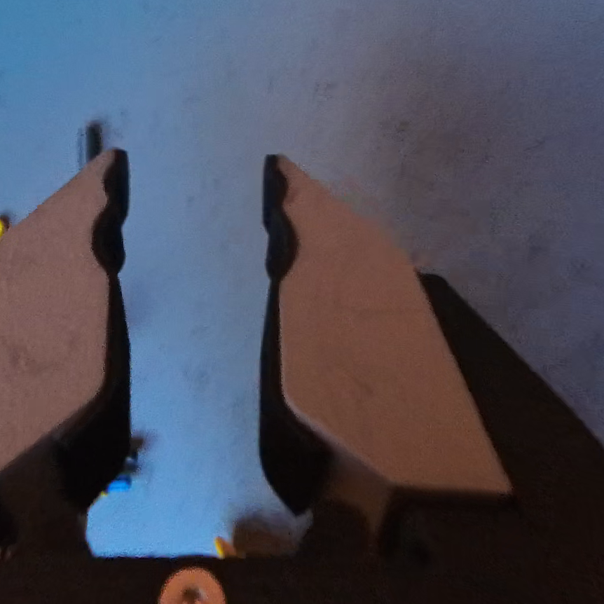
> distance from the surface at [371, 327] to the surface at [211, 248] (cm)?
11.8
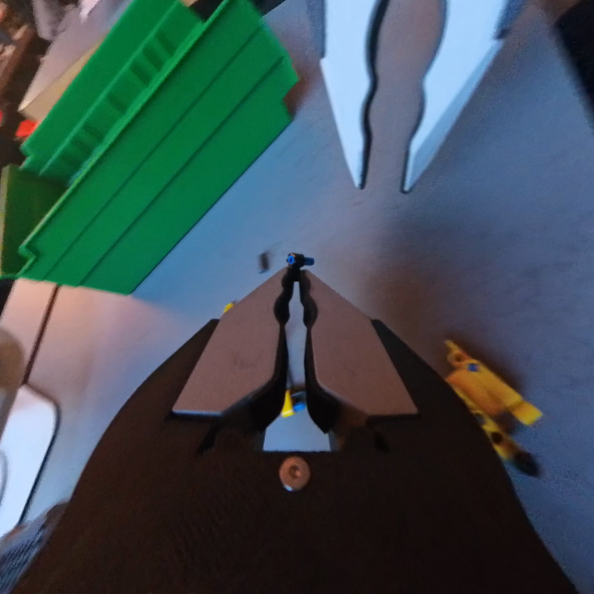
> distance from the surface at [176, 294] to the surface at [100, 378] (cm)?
12.7
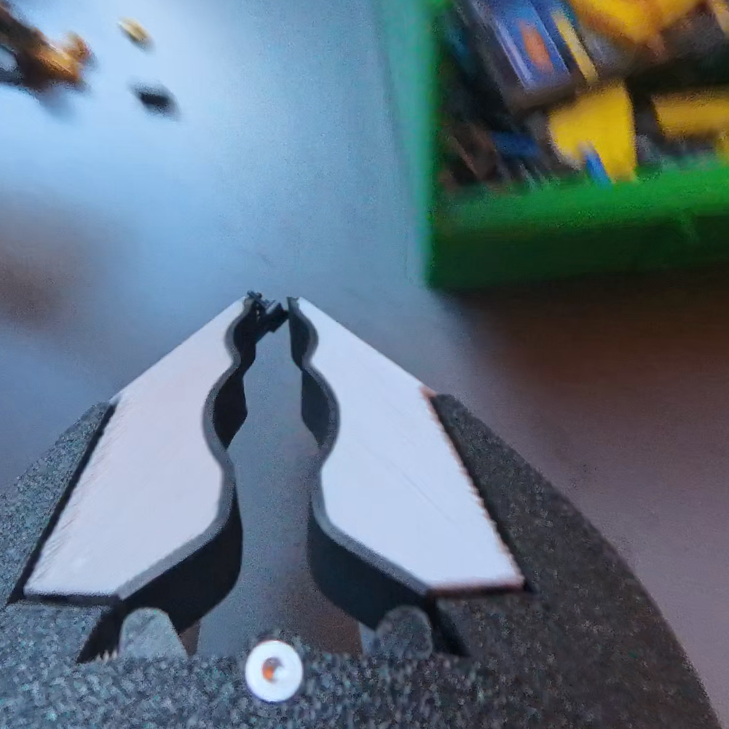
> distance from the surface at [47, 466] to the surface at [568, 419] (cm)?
15.0
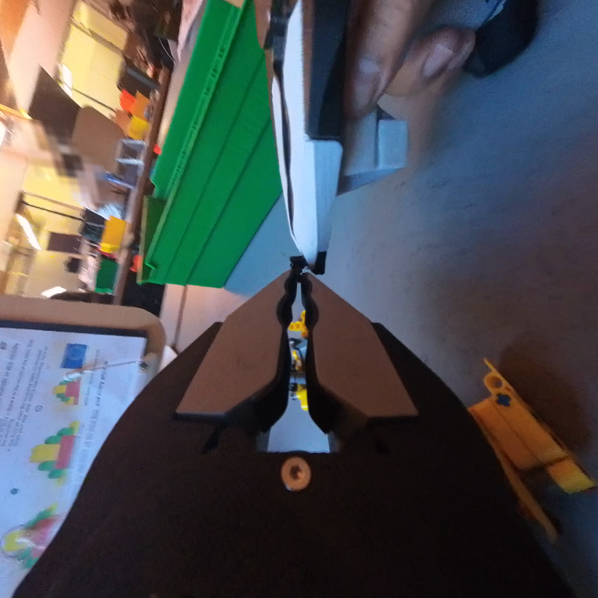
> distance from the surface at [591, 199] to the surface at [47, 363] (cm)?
49.7
